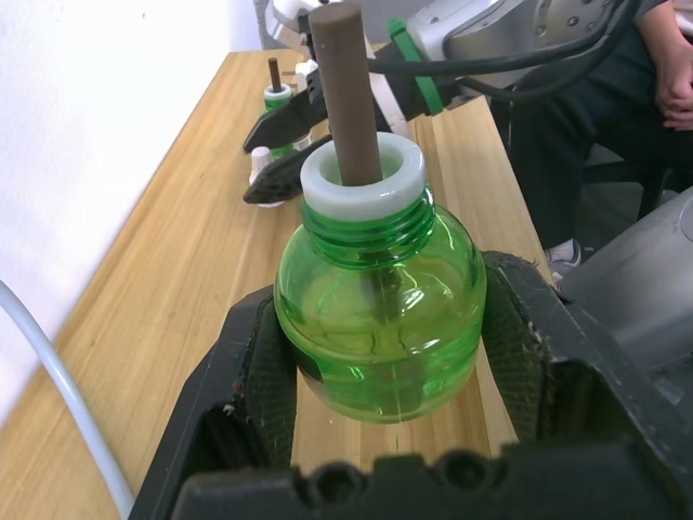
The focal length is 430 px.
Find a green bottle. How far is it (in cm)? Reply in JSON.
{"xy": [379, 326], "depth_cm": 7.7}
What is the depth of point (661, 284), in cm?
25.2
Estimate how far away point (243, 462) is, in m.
0.067
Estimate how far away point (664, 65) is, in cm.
83.4
